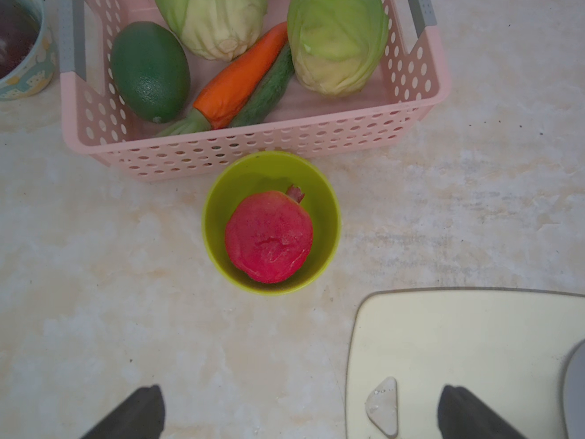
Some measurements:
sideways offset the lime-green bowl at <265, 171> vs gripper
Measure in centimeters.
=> Left by 2.1 cm.
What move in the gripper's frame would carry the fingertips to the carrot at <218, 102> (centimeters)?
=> Left by 6.5 cm, then up by 5.6 cm, then forward by 22.6 cm.
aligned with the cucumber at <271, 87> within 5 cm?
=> No.
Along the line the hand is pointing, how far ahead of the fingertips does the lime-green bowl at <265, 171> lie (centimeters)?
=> 18.8 cm.
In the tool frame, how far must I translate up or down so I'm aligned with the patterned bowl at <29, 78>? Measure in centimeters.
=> Up by 7.5 cm.
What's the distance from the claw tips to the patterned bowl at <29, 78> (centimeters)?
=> 33.8 cm.
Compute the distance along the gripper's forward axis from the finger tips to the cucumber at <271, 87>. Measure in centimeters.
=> 25.0 cm.
